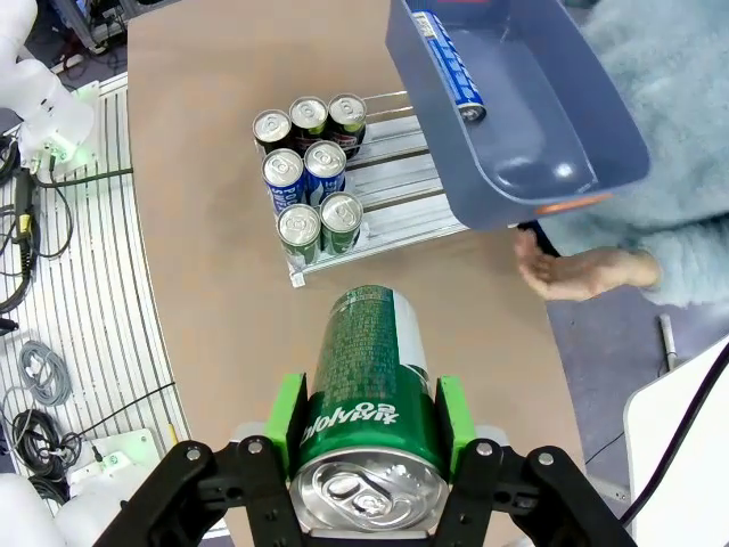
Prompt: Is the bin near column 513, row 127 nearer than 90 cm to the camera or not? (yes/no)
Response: yes

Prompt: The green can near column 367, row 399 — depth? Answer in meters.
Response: 0.122 m

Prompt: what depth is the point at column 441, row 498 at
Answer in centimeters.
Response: 10.6 cm

